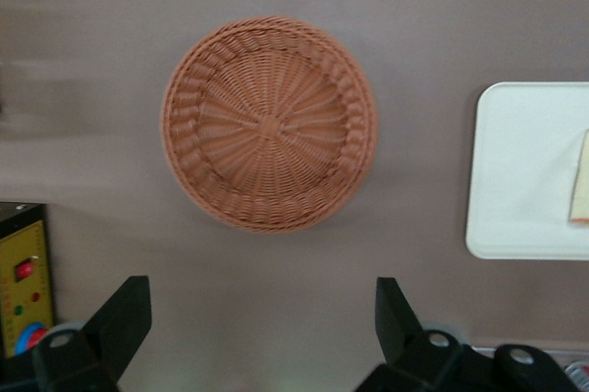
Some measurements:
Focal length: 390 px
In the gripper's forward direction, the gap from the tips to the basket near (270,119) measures 0.410 m.
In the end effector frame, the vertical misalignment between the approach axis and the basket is 0.044 m up.
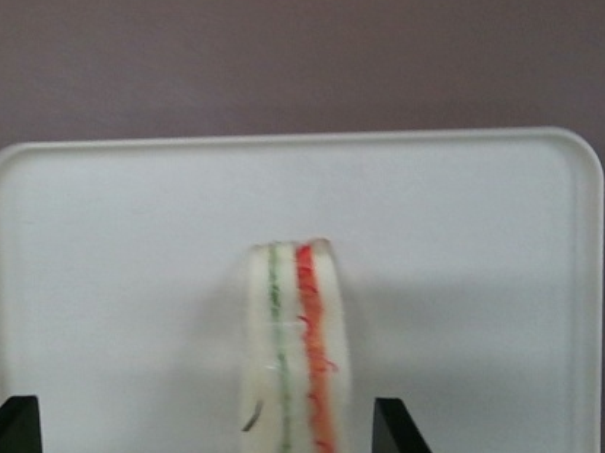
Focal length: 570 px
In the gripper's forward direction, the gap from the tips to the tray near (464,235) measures 0.190 m.
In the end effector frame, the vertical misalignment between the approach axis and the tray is 0.014 m up.
